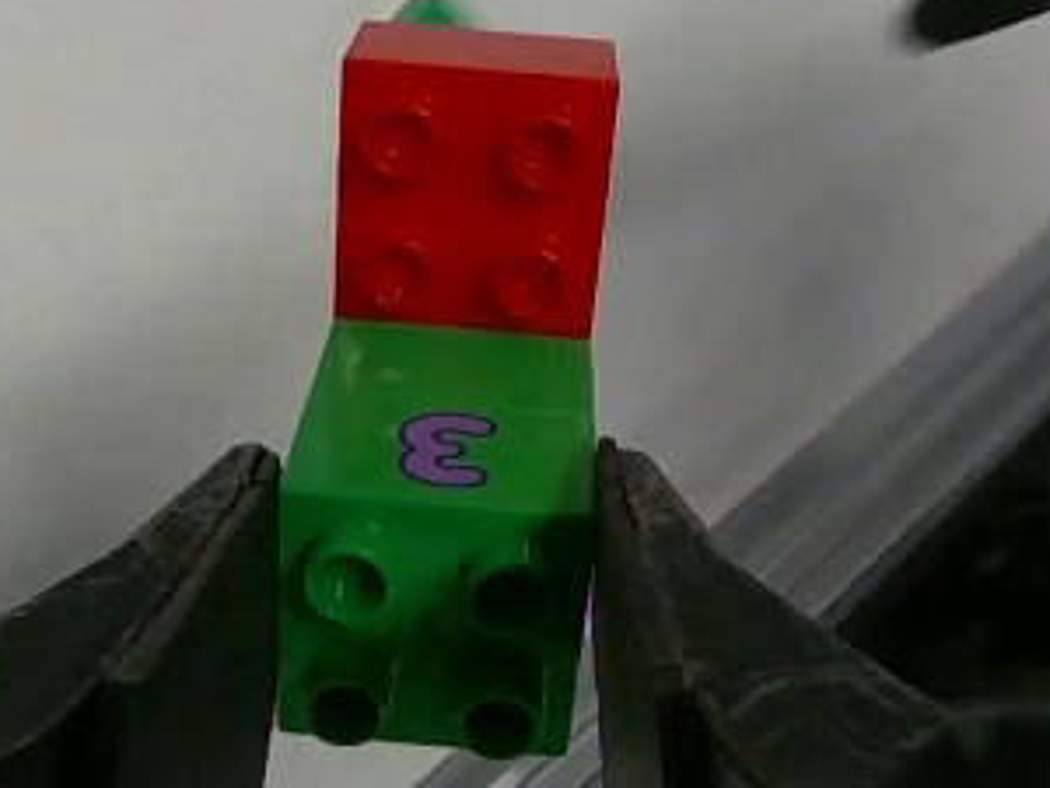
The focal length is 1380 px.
Input: Width across the red lego @ column 481, row 134, please. Answer in cm.
Output: about 3.1 cm
Input: Along the viewing direction, how far away is the green brick @ column 439, row 460, in cm?
Output: about 14.0 cm
